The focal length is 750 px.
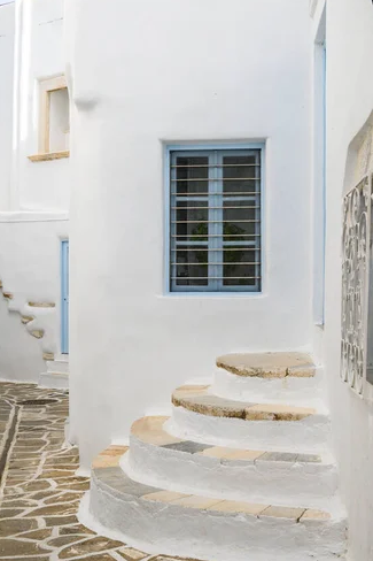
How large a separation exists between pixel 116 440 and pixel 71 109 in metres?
3.49

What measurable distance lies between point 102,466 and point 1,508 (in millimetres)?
858

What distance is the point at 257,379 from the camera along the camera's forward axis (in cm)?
570

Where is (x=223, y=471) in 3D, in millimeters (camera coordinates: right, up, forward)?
(238, -1239, 4876)

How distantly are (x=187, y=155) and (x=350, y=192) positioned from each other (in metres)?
2.96

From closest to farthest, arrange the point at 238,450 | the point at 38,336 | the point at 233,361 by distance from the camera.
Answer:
the point at 238,450 < the point at 233,361 < the point at 38,336

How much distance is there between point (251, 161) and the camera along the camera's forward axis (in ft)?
23.0

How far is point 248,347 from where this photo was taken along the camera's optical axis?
22.5 ft

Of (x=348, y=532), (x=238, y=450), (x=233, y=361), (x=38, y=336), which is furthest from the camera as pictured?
(x=38, y=336)

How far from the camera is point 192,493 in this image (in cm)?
496

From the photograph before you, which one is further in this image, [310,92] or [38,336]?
[38,336]

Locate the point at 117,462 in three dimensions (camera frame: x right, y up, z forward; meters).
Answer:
(-0.53, -1.40, 5.82)

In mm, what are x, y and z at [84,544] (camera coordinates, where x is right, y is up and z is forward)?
(-666, -1717, 4916)

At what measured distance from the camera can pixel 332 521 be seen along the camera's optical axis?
14.5ft

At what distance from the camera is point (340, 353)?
4.71 meters

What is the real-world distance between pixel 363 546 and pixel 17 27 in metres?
13.4

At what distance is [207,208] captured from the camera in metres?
7.05

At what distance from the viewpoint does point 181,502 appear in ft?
15.5

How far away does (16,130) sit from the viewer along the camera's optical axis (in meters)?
14.9

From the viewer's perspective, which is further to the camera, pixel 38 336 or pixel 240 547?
pixel 38 336

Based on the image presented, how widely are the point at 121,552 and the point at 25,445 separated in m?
3.72

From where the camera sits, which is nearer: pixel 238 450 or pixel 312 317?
pixel 238 450

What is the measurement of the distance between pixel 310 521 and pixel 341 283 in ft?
4.72
